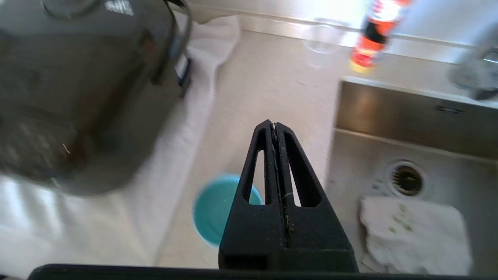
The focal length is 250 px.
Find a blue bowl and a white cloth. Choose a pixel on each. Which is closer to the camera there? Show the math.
Blue bowl: at (215, 198), depth ≈ 43.6 cm
White cloth: at (417, 239), depth ≈ 62.0 cm
Compare the depths: 43.6 < 62.0
Closer: blue bowl
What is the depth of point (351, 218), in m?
0.667
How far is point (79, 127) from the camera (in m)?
0.298
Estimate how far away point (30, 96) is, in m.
0.308
